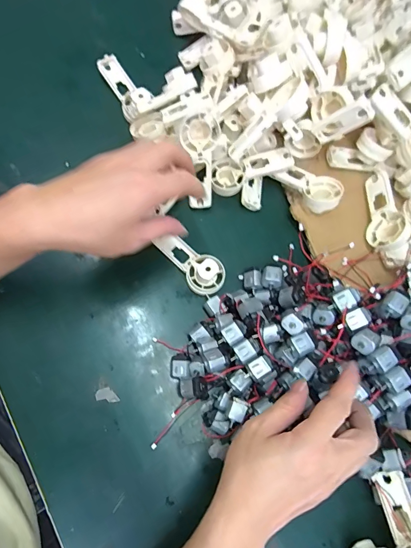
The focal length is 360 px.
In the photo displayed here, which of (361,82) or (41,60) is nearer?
(361,82)

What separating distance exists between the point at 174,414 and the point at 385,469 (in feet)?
0.654

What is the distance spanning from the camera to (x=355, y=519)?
32.4 cm

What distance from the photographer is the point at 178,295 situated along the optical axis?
381mm

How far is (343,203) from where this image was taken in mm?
442

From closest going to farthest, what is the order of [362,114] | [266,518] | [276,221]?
[266,518], [362,114], [276,221]

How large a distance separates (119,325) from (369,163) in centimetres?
34.0

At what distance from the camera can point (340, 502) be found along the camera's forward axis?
339mm

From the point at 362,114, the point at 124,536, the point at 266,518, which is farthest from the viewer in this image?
the point at 362,114

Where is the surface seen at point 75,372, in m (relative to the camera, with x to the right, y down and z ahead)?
(-0.131, 0.098, 0.335)

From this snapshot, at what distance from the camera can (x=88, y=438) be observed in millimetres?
314

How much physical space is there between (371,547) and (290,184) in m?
0.364

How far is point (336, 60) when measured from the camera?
15.46 inches

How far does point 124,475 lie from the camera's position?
30.5 cm

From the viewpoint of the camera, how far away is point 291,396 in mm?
297

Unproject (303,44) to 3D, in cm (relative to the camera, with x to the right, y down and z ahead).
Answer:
(9.3, -22.1, 39.3)

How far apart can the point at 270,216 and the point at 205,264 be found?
11.4cm

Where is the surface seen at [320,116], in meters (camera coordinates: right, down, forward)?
(0.118, -0.163, 0.417)

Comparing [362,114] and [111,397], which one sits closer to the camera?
[111,397]

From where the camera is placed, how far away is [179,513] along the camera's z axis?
0.306 meters

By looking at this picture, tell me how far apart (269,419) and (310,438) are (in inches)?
1.41

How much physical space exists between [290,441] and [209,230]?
244mm

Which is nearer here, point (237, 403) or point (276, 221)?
point (237, 403)
